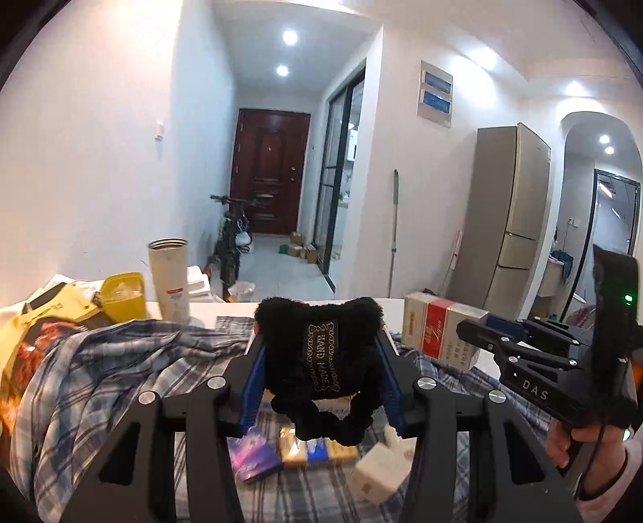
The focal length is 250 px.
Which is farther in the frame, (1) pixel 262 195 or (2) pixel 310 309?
(1) pixel 262 195

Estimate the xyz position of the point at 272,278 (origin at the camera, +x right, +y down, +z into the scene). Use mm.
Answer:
(-524, 74, 2607)

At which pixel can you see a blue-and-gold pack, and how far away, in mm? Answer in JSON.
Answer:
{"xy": [318, 449], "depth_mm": 230}

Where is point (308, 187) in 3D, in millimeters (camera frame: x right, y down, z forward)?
(-200, -1293, 3661)

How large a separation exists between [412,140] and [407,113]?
204mm

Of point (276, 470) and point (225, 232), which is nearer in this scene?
point (276, 470)

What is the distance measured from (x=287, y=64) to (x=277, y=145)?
160.8 centimetres

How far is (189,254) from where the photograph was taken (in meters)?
1.868

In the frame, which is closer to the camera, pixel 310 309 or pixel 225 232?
pixel 310 309

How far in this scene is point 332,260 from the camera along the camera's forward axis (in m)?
2.937

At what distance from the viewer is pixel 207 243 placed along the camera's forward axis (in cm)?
260.0

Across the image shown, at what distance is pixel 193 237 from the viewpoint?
6.430 feet

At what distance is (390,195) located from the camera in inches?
62.53

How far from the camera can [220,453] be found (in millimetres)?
48

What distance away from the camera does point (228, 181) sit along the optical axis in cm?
357.5

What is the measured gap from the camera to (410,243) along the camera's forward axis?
5.725ft

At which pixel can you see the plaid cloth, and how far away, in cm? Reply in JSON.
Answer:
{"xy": [121, 370], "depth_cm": 25.2}

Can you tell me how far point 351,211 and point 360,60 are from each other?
1424 mm

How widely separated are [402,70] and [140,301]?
1.961m
